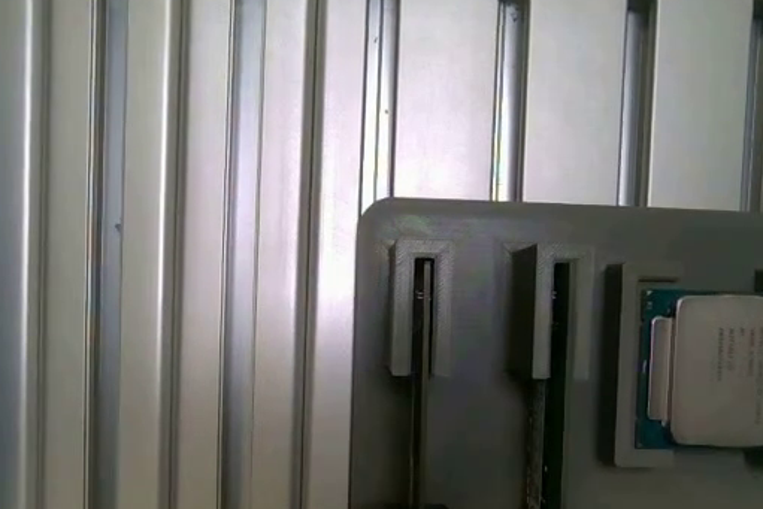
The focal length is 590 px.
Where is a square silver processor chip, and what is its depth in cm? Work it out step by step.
Pixel: (738, 344)
Endpoints: (732, 447), (740, 295)
Span in the image = √((740 − 732)² + (447 − 295)²) = 152 px
Actual span ≈ 4.3 cm
Distance = focal length × actual span / span in the image = 590 × 4.3 / 152 = 16.7 cm
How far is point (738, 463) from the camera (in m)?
0.177
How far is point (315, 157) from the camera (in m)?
0.178
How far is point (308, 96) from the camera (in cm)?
17.7
